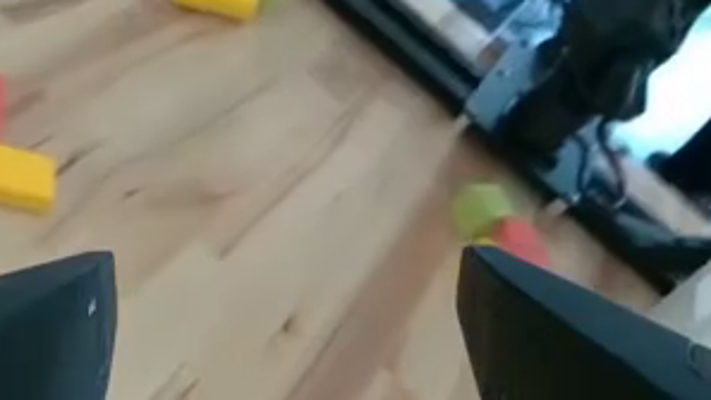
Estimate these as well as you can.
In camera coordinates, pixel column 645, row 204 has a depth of 78.9 cm.
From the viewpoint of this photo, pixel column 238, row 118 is 53.7 cm away.
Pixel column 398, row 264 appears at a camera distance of 54.1 cm.
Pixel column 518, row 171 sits 71.2 cm from the camera.
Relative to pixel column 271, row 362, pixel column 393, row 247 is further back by 12.1 cm.
